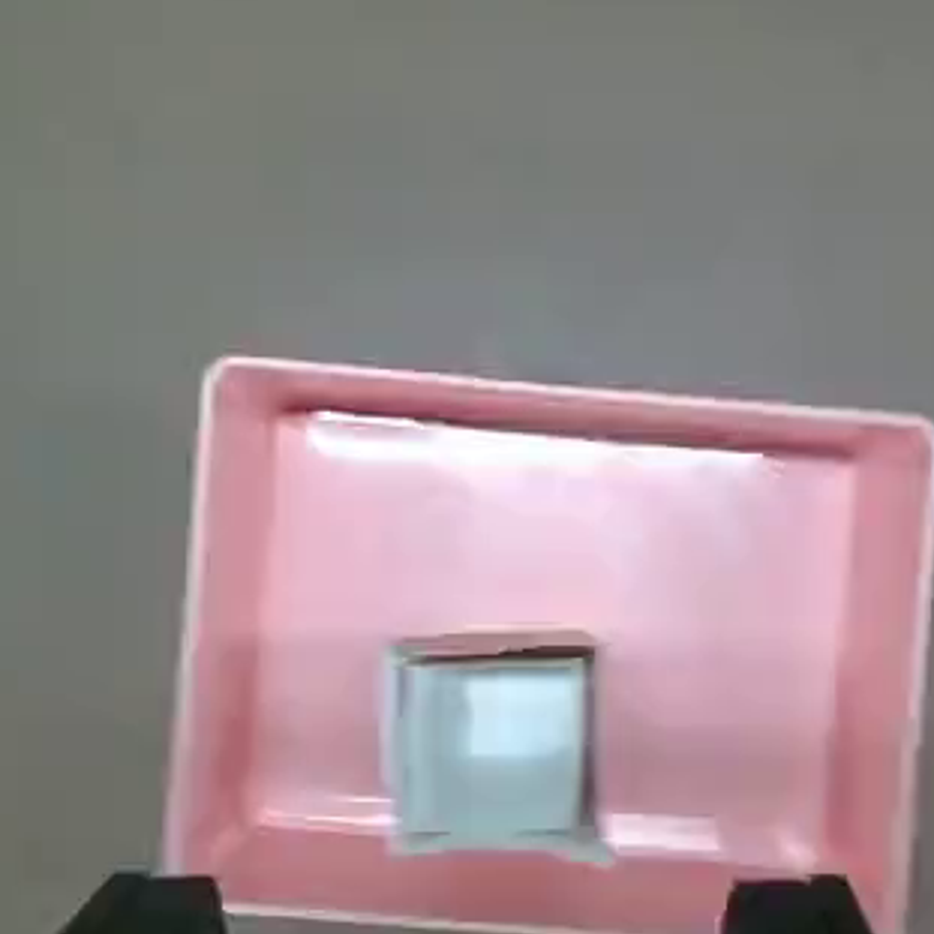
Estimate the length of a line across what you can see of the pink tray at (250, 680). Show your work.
Real span ≈ 32.3 cm
Edge pixels: (183, 629), (922, 693)
Span in the image = √((922 - 183)² + (693 - 629)²) = 742 px
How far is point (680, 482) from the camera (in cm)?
60.2
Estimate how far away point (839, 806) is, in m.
0.586
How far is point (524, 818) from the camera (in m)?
0.466
